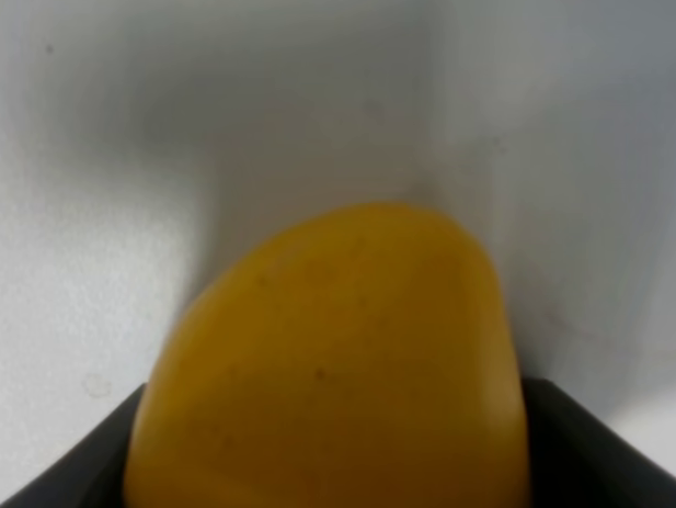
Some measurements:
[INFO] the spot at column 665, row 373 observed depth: 117 mm.
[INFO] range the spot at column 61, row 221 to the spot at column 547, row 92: 79 mm.
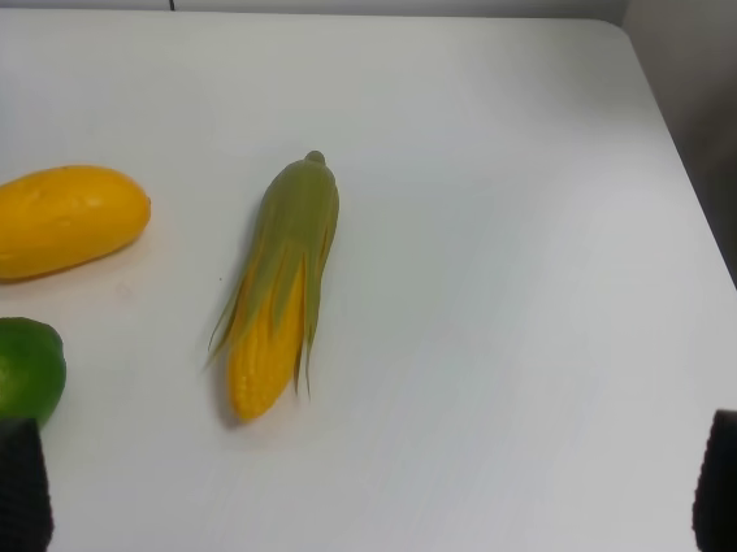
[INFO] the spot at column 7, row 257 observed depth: 441 mm.
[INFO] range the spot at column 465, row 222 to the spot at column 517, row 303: 72 mm.
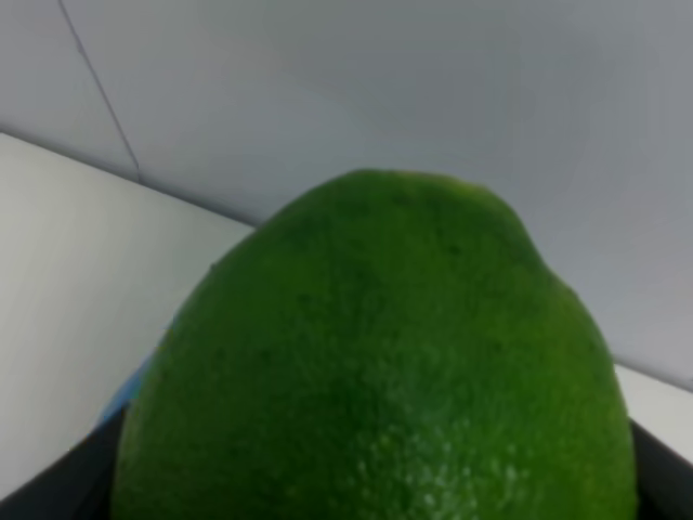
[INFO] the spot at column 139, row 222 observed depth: 460 mm.
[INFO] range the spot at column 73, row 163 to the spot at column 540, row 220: 351 mm.
